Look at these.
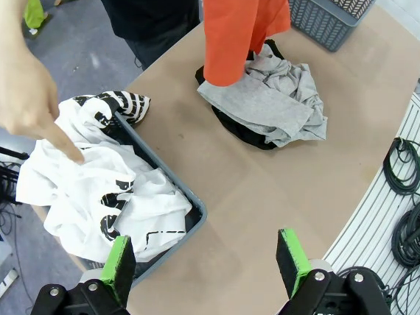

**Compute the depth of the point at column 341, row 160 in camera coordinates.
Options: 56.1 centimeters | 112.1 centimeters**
56.1 centimeters

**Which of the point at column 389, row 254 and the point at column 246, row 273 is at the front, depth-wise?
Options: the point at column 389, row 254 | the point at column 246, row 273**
the point at column 246, row 273

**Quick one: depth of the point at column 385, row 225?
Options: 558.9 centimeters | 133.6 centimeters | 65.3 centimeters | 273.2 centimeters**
65.3 centimeters

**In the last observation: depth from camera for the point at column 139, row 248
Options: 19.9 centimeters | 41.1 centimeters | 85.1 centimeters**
41.1 centimeters

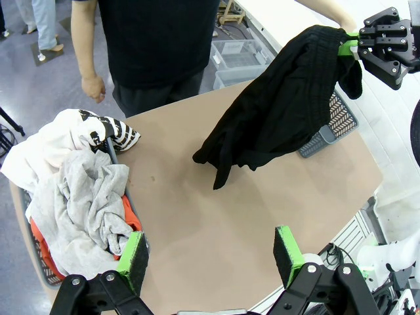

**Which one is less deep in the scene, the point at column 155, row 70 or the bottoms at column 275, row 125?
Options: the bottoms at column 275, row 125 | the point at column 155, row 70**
the bottoms at column 275, row 125

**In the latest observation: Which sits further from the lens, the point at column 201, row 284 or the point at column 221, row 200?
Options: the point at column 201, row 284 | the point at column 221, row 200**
the point at column 221, row 200

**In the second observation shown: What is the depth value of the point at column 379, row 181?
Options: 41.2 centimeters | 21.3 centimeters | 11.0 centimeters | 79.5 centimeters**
79.5 centimeters

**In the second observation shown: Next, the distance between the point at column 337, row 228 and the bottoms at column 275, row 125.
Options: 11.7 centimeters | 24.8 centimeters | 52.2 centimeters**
52.2 centimeters

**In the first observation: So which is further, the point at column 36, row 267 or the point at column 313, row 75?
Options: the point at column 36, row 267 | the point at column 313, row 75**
the point at column 36, row 267

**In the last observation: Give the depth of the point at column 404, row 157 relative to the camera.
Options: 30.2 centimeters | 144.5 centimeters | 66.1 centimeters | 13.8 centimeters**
144.5 centimeters

